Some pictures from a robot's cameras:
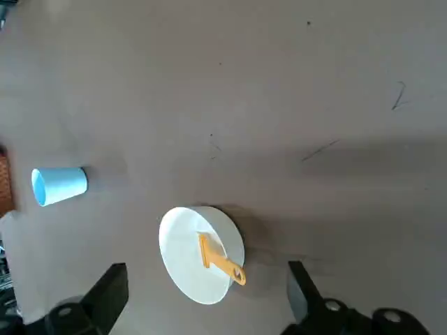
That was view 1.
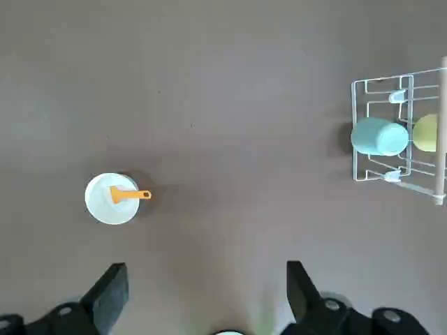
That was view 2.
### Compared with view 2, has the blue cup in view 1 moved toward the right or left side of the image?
left

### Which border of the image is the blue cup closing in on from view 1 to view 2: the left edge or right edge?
right edge

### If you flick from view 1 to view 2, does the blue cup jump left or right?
right

